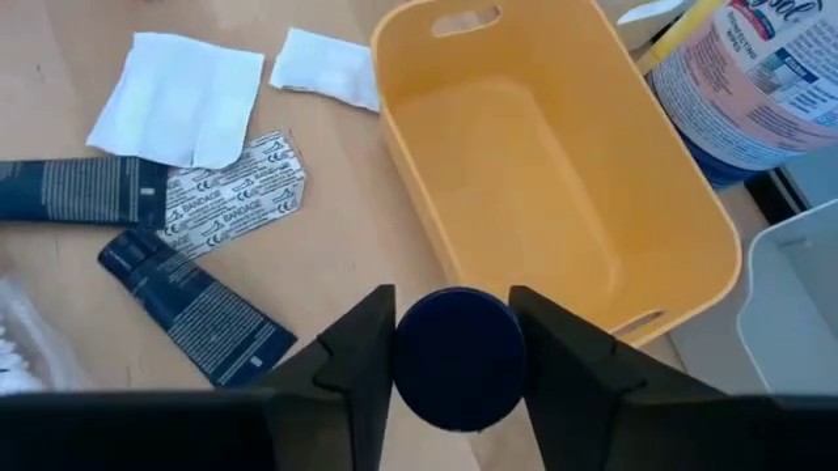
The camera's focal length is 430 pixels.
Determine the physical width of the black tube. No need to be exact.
3 centimeters.
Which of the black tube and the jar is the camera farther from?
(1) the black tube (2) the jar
(2) the jar
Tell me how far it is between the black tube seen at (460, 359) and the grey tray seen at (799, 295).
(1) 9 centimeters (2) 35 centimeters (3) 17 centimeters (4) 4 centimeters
(2) 35 centimeters
